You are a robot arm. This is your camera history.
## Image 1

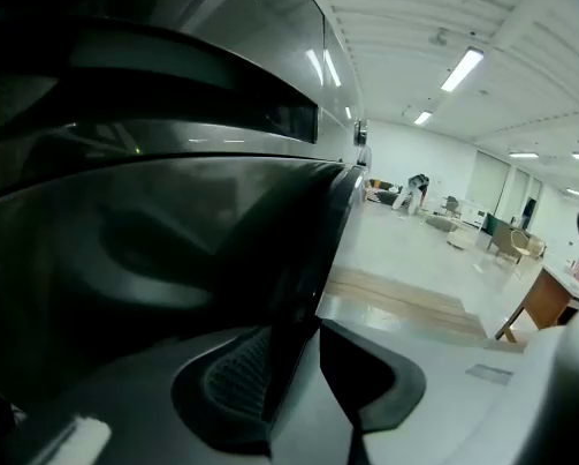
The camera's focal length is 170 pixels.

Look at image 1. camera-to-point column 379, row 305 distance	103 centimeters
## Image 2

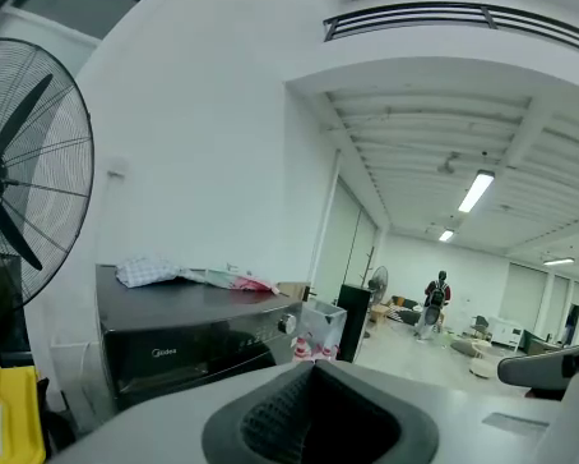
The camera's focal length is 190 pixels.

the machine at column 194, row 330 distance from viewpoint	33 centimeters
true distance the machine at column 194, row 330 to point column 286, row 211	139 centimeters
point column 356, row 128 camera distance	207 centimeters
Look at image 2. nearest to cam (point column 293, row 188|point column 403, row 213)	point column 293, row 188
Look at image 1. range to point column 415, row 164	401 centimeters
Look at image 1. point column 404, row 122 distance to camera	389 centimeters
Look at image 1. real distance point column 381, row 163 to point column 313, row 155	533 centimeters
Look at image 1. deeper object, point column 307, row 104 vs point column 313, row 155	point column 313, row 155
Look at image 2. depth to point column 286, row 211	166 centimeters
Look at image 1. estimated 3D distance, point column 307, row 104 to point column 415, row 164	554 centimeters
